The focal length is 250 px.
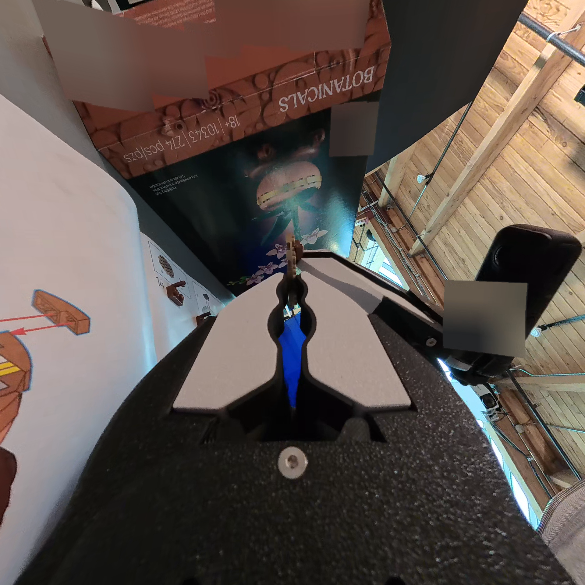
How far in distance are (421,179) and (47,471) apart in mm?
4382

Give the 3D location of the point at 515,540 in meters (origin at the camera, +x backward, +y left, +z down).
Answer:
(-0.042, -0.039, 0.043)

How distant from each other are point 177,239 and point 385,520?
0.776 ft

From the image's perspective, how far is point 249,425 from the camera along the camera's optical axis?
0.07 m

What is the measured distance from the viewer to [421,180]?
3603mm

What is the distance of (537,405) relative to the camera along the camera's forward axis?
3345 mm

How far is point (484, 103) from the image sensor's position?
8.720 feet

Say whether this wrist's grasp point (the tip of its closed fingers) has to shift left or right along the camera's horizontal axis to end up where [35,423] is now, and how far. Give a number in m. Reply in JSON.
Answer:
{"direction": "left", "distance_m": 0.065}

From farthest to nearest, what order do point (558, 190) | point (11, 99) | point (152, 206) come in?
point (558, 190) > point (152, 206) > point (11, 99)

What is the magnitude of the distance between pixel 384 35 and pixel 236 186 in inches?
5.28

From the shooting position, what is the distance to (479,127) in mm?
2799

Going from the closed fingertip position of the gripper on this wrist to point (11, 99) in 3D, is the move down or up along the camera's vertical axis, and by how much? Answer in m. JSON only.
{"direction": "up", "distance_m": 0.067}

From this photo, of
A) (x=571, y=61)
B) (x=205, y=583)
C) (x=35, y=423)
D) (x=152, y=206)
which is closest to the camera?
(x=205, y=583)

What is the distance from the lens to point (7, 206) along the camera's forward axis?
75mm

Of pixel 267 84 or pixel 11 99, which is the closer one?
pixel 11 99

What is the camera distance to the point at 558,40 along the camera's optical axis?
1556 millimetres

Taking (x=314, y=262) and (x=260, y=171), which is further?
(x=260, y=171)

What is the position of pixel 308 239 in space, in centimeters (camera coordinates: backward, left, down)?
(-30.6, -2.0, -6.6)

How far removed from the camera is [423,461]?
0.05 meters

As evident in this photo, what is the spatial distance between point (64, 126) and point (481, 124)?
3.90m

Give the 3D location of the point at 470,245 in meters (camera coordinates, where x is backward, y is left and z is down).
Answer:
(-3.532, -2.563, -0.677)

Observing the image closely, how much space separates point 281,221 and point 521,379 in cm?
441.5

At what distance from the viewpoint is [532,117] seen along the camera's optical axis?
7.520 feet

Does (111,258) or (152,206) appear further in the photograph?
(152,206)

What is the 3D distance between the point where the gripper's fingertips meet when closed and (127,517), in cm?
11.6

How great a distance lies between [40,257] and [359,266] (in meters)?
0.16

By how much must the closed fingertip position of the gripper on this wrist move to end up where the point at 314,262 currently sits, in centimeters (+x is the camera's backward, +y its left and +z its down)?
(-1.0, -1.4, -1.0)
